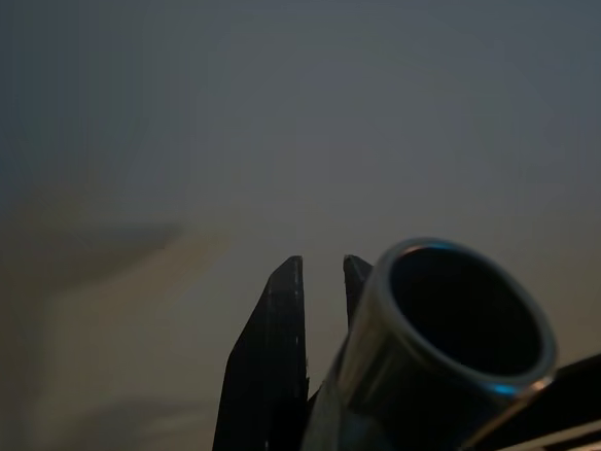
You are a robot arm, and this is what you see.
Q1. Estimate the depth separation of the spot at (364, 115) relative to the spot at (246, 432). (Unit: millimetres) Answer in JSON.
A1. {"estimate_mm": 93}

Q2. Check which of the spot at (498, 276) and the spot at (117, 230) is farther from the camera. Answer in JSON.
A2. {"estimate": "spot at (117, 230)"}

